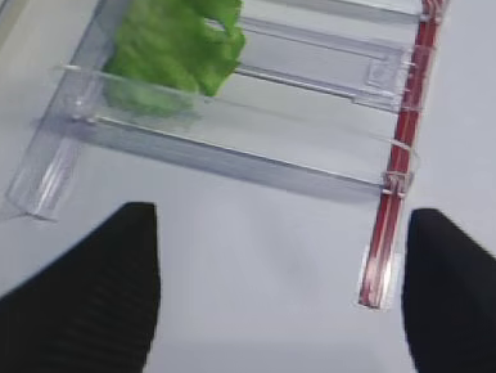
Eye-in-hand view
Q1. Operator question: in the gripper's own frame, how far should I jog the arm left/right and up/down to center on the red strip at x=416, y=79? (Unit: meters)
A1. 0.070 m to the right, 0.042 m down

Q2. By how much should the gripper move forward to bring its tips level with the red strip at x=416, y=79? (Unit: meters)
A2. ~0.215 m

